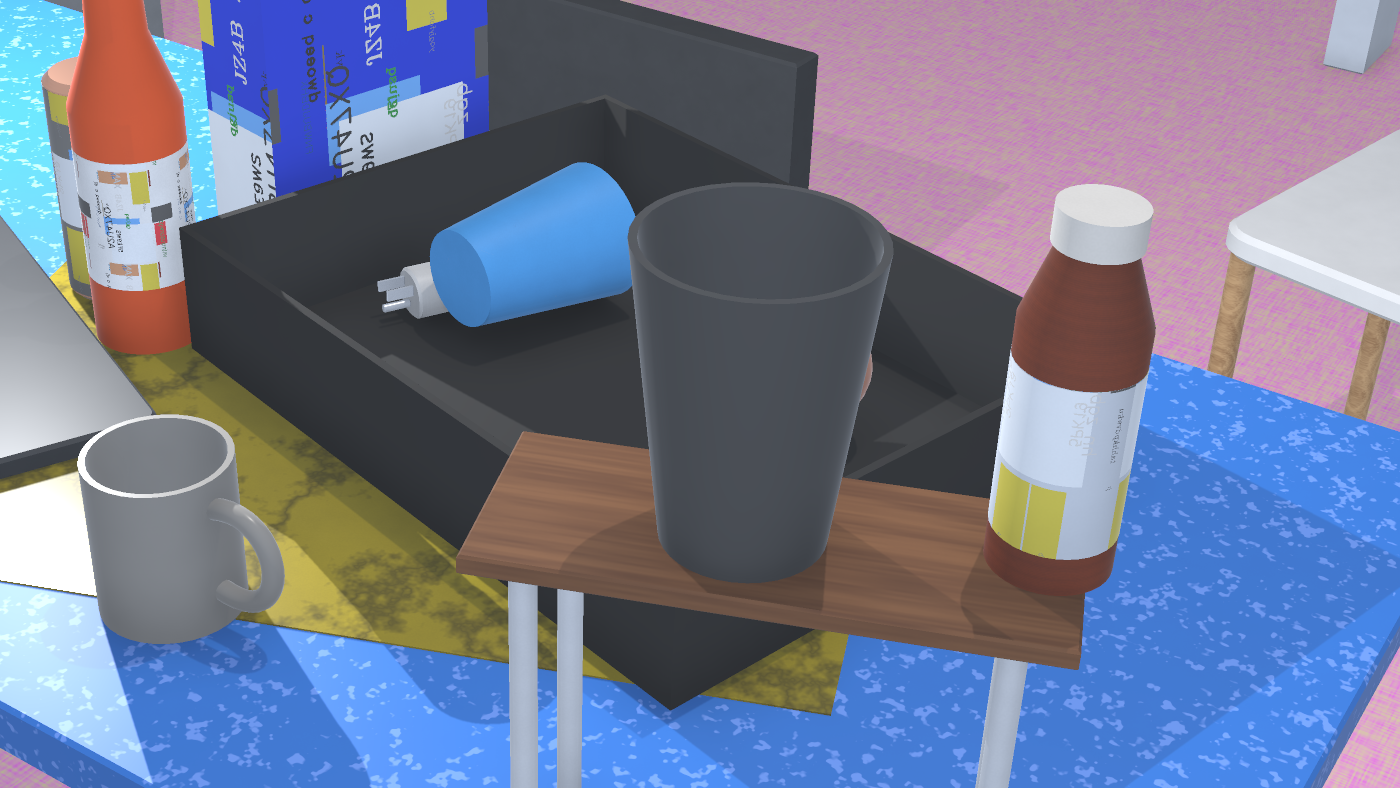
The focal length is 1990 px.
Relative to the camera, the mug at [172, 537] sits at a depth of 0.86 m.
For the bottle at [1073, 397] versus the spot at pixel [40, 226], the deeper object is the spot at pixel [40, 226].
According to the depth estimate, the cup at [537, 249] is 1.09 m from the camera.
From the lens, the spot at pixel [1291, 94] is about 3.58 m away.
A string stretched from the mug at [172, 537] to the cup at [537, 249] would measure 0.31 m.
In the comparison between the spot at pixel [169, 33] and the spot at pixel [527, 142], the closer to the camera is the spot at pixel [527, 142].
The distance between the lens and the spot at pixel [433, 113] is 1.19 m.
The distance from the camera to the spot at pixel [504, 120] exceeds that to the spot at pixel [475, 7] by 1.55 m.
